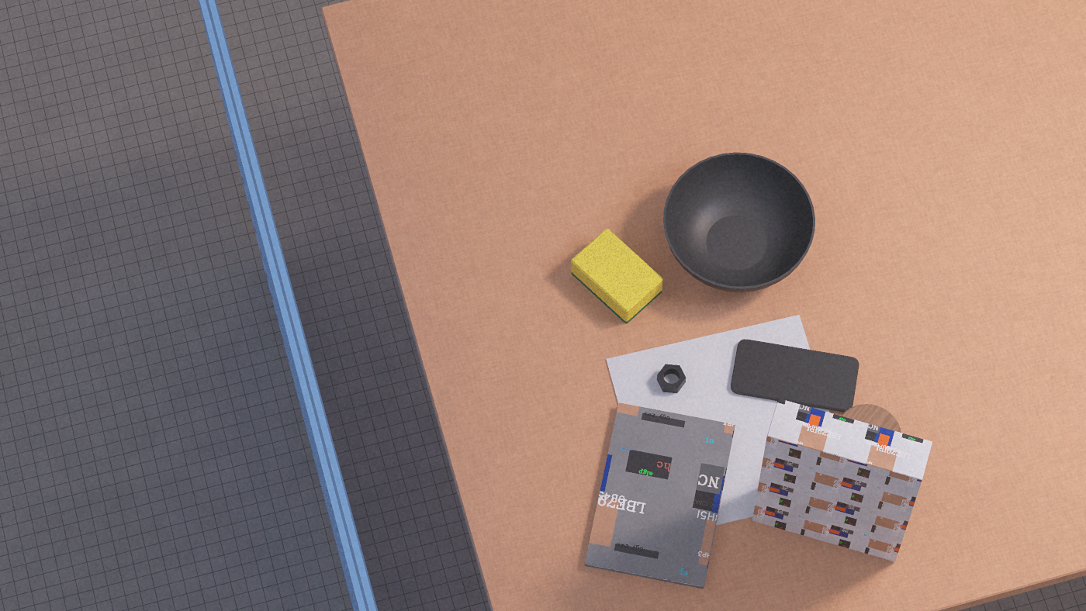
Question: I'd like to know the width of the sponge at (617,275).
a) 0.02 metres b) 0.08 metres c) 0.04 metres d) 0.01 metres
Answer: b) 0.08 metres

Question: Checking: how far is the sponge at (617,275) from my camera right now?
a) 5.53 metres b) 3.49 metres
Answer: b) 3.49 metres

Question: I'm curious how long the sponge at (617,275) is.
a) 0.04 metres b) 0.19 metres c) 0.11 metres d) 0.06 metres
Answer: c) 0.11 metres

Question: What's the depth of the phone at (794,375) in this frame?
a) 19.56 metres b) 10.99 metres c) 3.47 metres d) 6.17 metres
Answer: c) 3.47 metres

